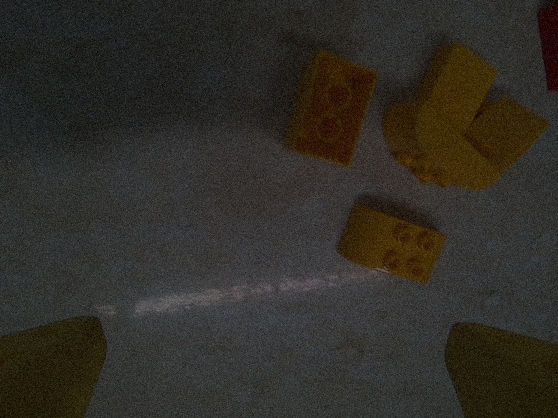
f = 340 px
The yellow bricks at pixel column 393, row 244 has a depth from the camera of 19.2 cm.
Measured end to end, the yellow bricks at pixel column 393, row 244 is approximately 5.8 cm.
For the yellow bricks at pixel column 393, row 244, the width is 3.1 cm.
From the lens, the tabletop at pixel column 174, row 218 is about 18.2 cm away.
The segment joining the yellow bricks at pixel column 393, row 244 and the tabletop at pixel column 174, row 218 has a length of 12.1 cm.
